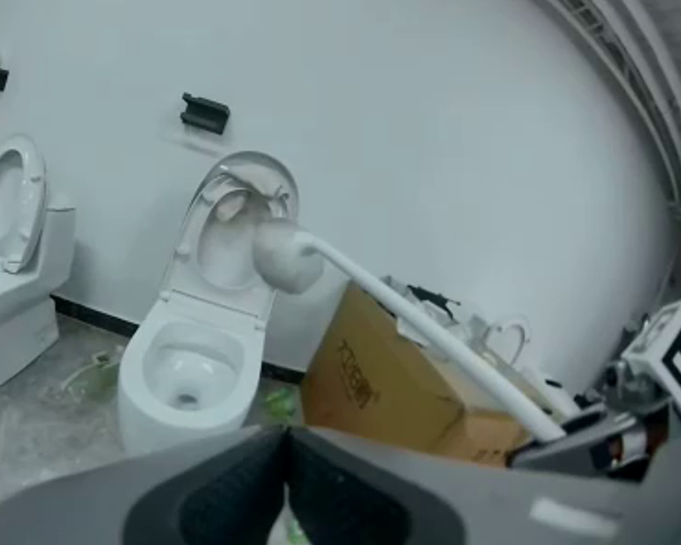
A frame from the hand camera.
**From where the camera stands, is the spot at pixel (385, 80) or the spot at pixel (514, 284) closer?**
spot at pixel (385, 80)

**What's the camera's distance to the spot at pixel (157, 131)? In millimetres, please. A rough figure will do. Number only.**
877

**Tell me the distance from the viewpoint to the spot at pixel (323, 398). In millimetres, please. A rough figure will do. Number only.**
1072

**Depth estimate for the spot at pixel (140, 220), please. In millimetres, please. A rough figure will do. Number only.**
949

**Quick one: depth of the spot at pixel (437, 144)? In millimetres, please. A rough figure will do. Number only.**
1171

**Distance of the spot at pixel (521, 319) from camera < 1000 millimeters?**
No.

